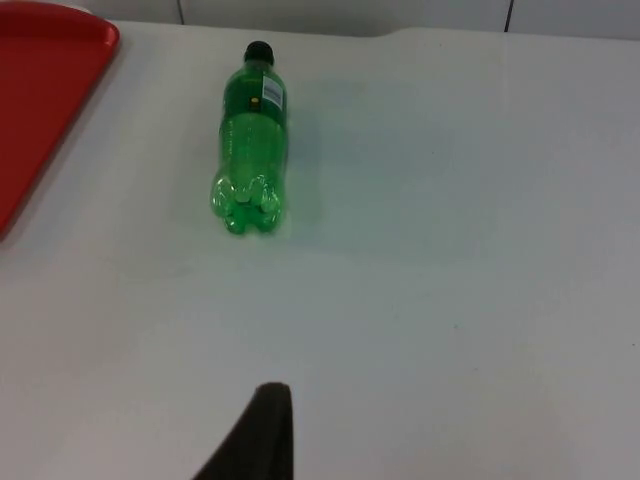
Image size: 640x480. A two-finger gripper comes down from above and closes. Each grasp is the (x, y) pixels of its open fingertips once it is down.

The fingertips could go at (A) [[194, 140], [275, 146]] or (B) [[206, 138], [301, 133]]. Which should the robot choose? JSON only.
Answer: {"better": "B", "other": "finger_hits_object"}

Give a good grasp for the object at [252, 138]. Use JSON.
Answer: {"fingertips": [[209, 145], [297, 144]]}

